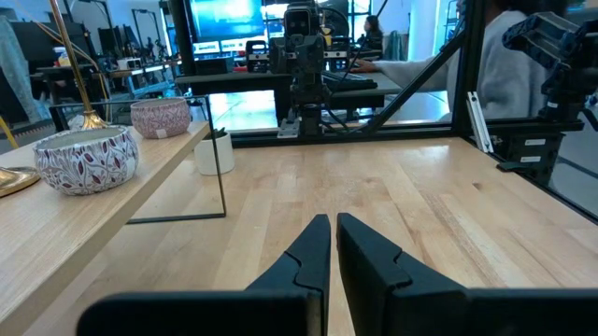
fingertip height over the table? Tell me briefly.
The tips are 18.0cm up.
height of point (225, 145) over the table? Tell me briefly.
Its height is 5.2cm.
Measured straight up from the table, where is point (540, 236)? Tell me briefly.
Its height is 0.0cm.
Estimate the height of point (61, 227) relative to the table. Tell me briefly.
It's 15.1cm up.
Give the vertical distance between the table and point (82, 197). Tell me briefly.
It's 15.0cm up.
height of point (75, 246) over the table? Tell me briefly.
It's 15.1cm up.
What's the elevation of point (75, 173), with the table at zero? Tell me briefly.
Its height is 17.0cm.
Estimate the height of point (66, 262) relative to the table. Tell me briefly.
It's 15.0cm up.
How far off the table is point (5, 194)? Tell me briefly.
It's 15.1cm up.
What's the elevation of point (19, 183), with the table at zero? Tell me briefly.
Its height is 15.5cm.
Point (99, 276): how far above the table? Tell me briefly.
Its height is 0.0cm.
